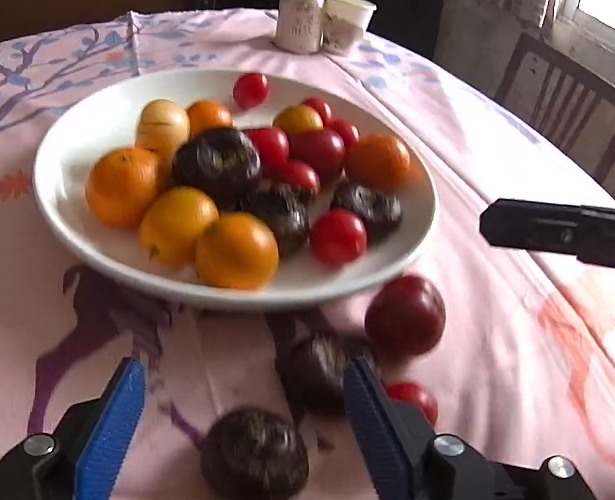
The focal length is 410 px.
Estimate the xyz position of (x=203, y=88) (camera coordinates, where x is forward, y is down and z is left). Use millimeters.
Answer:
(324, -140, 86)

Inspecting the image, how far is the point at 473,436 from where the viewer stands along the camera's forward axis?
0.17 m

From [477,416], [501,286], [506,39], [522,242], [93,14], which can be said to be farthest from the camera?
[506,39]

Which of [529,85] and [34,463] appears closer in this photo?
[34,463]

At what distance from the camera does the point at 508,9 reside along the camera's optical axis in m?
1.20

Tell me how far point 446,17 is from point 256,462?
180.5 centimetres

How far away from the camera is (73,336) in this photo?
0.17m

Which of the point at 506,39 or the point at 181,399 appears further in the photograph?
the point at 506,39

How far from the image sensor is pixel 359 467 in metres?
0.15

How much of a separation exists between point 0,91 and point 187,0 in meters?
0.92

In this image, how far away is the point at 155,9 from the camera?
1.00m

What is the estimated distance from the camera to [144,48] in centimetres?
44.7

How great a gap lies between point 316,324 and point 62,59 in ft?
1.50

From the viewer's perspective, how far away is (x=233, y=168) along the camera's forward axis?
20.4 cm

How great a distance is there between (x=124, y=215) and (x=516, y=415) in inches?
9.08

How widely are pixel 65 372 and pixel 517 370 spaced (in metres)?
0.23

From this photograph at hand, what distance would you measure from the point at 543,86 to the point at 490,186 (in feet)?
2.38

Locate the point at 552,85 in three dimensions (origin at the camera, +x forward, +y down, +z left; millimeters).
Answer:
(812, -399, -616)

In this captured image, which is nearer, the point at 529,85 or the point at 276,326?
the point at 276,326

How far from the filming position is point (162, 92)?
0.30m

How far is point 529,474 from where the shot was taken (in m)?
0.07

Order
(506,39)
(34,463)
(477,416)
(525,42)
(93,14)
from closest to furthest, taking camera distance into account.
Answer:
1. (34,463)
2. (477,416)
3. (525,42)
4. (93,14)
5. (506,39)

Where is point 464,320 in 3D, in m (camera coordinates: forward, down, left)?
(0.227, 0.040, -0.094)
